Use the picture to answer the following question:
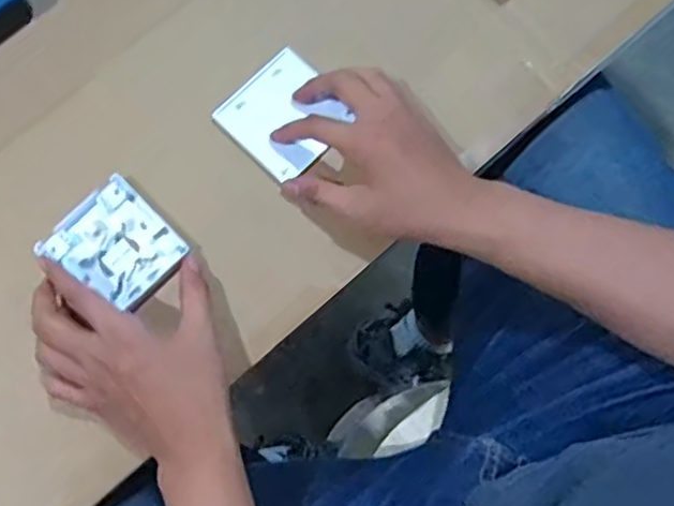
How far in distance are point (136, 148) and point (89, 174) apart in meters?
0.048

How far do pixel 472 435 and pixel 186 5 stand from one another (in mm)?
419

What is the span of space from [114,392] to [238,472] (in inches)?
3.97

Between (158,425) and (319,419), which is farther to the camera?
(319,419)

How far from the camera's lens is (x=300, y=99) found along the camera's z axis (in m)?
0.557

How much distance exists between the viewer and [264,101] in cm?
56.1

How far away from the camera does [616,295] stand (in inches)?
17.95

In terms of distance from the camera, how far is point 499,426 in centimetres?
46.9

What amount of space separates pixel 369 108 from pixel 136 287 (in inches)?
8.53

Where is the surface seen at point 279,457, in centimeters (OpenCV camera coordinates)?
(-8.3, 28.5, 97.2)

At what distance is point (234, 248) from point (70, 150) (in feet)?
0.555

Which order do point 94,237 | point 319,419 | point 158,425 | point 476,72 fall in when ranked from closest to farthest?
point 158,425 → point 94,237 → point 476,72 → point 319,419

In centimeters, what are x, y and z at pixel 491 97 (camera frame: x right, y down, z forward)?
(12.5, -12.9, 59.0)

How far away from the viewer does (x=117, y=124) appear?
612 mm

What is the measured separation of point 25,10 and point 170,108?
145 mm

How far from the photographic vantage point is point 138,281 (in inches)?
20.25

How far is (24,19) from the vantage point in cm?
57.1

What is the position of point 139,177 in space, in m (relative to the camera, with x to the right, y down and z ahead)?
(-0.180, -0.069, 0.620)

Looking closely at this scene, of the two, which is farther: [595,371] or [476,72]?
[476,72]

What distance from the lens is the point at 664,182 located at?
1.975 ft

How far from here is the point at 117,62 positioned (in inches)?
23.62

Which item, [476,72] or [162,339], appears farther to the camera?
[476,72]

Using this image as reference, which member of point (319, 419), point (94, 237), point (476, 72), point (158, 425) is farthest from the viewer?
point (319, 419)
